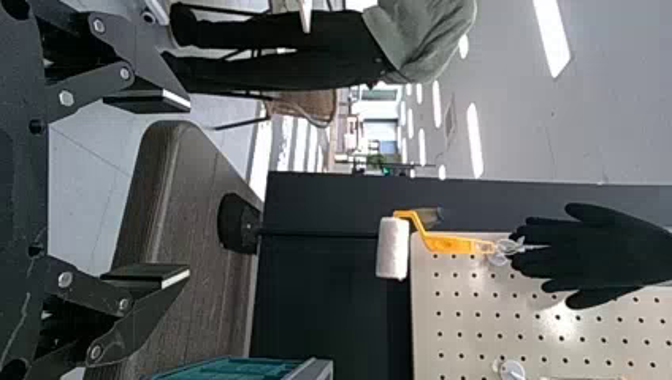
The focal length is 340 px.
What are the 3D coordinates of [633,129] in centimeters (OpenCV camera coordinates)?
(176.6, -35.7, 202.1)

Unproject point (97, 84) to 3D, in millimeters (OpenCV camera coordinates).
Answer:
(-73, -32, 104)

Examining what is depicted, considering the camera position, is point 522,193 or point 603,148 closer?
point 522,193

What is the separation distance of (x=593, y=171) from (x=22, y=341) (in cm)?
284.8

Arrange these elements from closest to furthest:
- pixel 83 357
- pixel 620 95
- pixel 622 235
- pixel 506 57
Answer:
pixel 83 357 < pixel 622 235 < pixel 620 95 < pixel 506 57

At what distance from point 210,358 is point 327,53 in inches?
44.35

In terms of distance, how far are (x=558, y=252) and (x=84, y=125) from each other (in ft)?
4.33

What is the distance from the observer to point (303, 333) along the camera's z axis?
1.782 ft

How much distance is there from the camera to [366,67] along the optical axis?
1290 mm

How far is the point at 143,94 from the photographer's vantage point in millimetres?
129

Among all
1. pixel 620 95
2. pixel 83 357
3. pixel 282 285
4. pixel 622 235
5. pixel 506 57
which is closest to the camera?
pixel 83 357

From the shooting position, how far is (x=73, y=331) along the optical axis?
0.11 meters

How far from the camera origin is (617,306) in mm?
502

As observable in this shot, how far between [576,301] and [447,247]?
0.589ft

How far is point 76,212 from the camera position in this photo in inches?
42.25

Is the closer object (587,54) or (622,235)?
(622,235)

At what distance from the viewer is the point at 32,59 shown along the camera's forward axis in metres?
0.08

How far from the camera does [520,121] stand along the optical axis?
3.12 metres

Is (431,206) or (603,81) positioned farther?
(603,81)

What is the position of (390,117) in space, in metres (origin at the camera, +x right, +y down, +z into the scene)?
(1.098, -1.439, 6.953)

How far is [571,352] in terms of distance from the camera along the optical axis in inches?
19.09

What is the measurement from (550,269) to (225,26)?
1.47 meters

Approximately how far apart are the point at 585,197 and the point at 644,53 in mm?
2114
